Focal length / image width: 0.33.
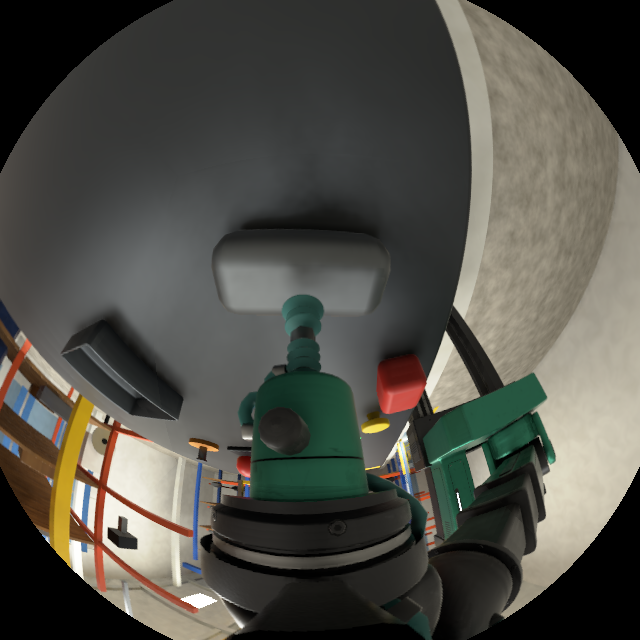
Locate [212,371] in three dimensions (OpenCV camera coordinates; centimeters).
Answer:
(-15.5, 7.4, 27.3)

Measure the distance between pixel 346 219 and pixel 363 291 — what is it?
0.06m

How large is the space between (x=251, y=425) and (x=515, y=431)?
1.938 ft

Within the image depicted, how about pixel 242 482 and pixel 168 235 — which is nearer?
pixel 168 235

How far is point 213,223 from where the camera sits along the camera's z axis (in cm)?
14.1

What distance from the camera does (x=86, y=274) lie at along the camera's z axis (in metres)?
0.14

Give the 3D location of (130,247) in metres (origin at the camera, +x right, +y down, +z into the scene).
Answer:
(-0.183, -0.070, 0.138)

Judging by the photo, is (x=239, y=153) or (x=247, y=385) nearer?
(x=239, y=153)

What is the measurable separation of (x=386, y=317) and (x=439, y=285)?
0.07 meters

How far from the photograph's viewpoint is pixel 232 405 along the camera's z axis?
1.147ft

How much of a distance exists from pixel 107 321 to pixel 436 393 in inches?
120.20

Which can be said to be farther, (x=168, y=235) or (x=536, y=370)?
(x=536, y=370)

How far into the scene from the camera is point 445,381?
2204 millimetres

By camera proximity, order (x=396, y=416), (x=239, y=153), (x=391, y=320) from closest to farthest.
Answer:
(x=239, y=153) < (x=391, y=320) < (x=396, y=416)

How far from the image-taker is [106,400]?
0.39 m

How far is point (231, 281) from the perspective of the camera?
129mm

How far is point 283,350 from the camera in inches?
9.77

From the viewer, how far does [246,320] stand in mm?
212

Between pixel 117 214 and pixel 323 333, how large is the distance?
0.823 ft

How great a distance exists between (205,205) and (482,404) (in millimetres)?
580

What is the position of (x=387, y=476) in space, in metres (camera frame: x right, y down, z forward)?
(1.938, 4.494, 4.716)

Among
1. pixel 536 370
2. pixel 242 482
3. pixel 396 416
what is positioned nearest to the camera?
pixel 396 416

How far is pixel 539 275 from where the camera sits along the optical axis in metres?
1.18
